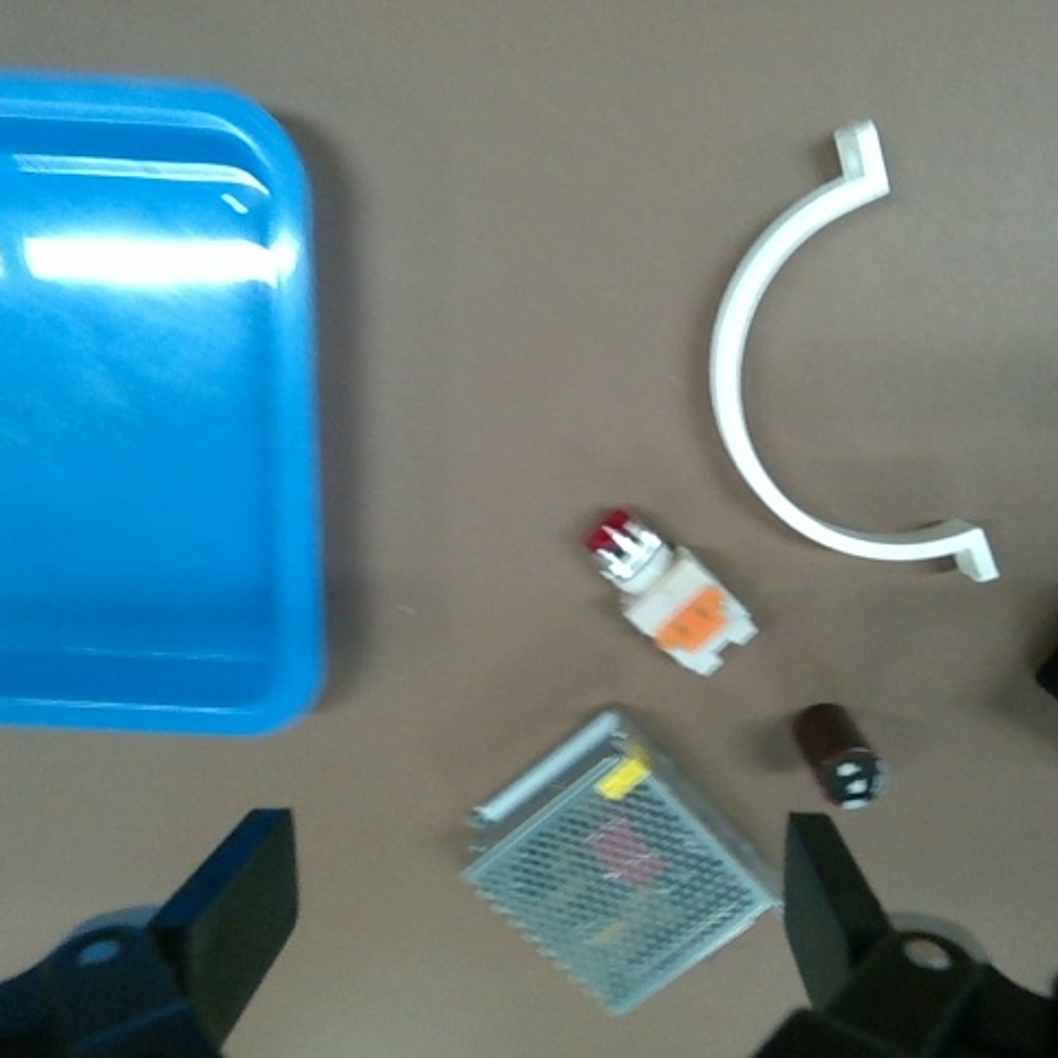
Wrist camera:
Hmm, which would you say is smaller in real life, the capacitor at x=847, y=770 or the perforated metal box at x=609, y=858?
A) the capacitor
B) the perforated metal box
Answer: A)
Which way along the image's horizontal axis does the white curved clamp need to go to meet the blue tray at x=104, y=563? Pick left or right.
A) right
B) left
Answer: B)
To put the perforated metal box at x=609, y=858 where the blue tray at x=104, y=563 is, should it go right or left in the photo?
A) right
B) left
Answer: B)
The blue tray at x=104, y=563 doesn't move. Which way, right or left, does the capacitor need to travel in the image to reach it?
A) right
B) left
Answer: B)
In image coordinates, must the perforated metal box at x=609, y=858 move up or down to reach the blue tray at x=104, y=563?
A) up
B) down
Answer: A)
